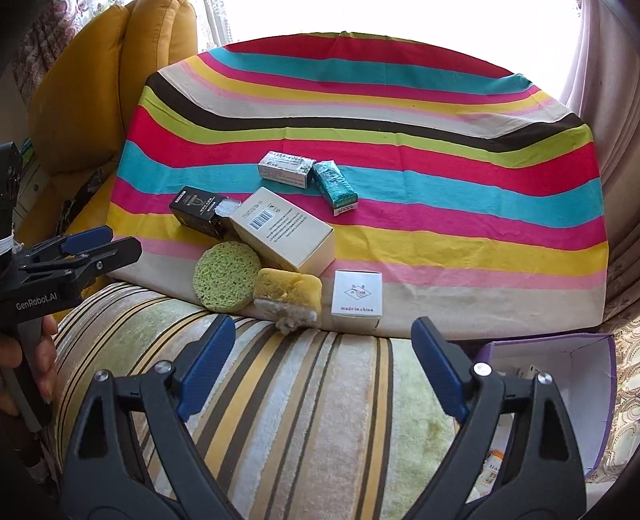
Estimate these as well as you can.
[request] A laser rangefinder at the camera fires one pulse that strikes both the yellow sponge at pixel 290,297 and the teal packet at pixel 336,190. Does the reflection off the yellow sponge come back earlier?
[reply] yes
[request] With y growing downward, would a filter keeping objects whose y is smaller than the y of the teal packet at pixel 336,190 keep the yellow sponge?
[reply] no
